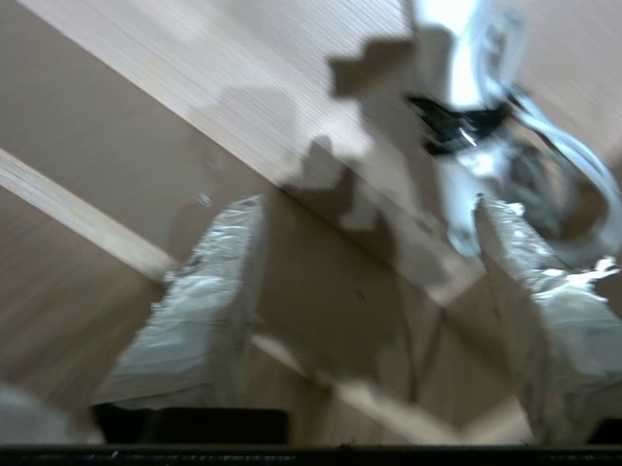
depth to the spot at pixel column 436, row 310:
28.8 cm
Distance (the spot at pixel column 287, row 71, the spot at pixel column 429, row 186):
10.8 cm
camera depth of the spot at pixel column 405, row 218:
27.2 cm
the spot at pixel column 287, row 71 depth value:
23.7 cm
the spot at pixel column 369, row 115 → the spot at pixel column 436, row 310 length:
14.2 cm
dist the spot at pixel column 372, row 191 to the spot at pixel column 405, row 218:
2.9 cm
